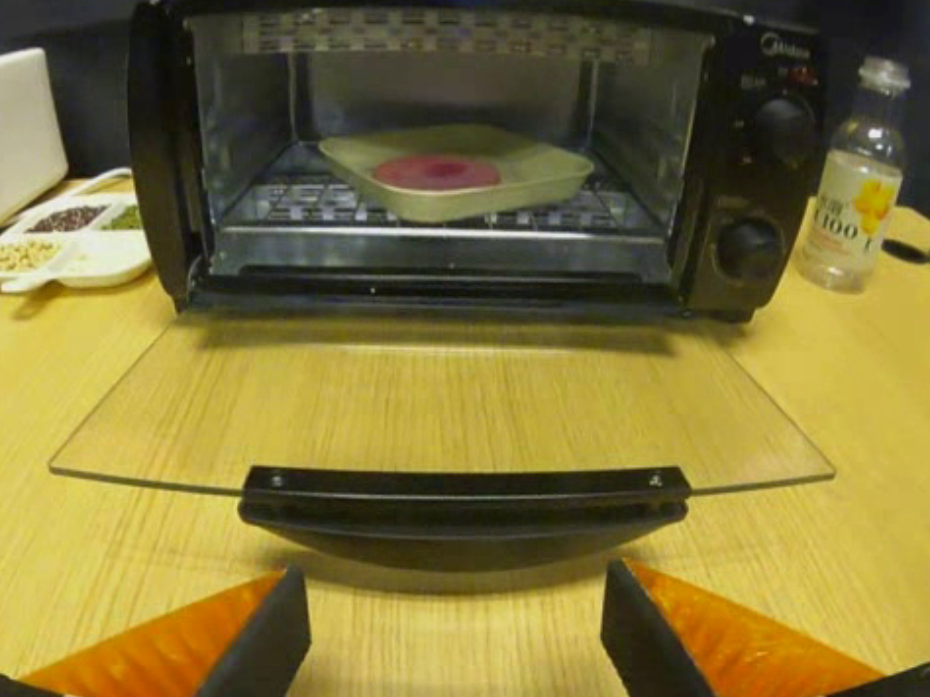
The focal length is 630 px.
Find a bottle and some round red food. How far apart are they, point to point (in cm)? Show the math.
Bottle: at (862, 163), depth ≈ 33.5 cm
Round red food: at (426, 169), depth ≈ 35.7 cm
Offset in the image plane ≈ 27.8 cm
Depth offset = 35.7 - 33.5 = 2.2 cm
Distance = sqrt(offset in the image plane^2 + depth offset^2) = sqrt(27.8^2 + 2.2^2) = 27.9 cm
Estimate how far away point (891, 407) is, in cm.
27.4
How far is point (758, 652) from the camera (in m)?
0.093
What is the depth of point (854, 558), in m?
0.192
